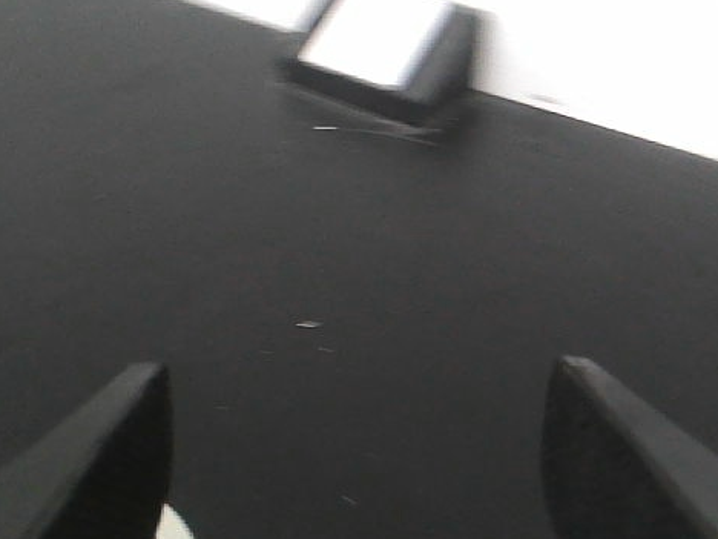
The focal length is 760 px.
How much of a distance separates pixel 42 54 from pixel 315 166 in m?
0.30

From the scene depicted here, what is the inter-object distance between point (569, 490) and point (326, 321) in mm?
312

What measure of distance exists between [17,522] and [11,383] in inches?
13.27

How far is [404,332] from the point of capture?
41.4 centimetres

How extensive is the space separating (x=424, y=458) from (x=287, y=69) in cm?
38.7

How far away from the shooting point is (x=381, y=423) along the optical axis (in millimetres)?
367

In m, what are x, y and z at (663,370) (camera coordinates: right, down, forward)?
(0.158, 0.052, 0.397)

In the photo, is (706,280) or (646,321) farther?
(706,280)

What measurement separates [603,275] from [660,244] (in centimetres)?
5.3

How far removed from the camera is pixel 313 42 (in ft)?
2.03

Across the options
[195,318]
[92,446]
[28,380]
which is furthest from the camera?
[195,318]

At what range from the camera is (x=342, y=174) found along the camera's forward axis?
533mm

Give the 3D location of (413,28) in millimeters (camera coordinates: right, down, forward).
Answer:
(44, -193, 595)

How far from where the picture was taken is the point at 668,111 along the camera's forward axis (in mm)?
554

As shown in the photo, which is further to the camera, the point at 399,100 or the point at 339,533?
the point at 399,100

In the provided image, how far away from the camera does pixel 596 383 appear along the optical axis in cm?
10.8

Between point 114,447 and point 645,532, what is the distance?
0.06 m

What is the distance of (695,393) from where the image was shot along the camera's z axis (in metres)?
0.39

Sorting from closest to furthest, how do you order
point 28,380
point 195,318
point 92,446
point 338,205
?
point 92,446, point 28,380, point 195,318, point 338,205

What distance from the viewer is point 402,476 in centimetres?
34.5

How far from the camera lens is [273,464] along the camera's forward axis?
1.144 ft

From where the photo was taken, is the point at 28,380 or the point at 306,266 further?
the point at 306,266

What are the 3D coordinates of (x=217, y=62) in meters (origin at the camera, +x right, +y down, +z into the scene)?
(-0.125, -0.184, 0.662)
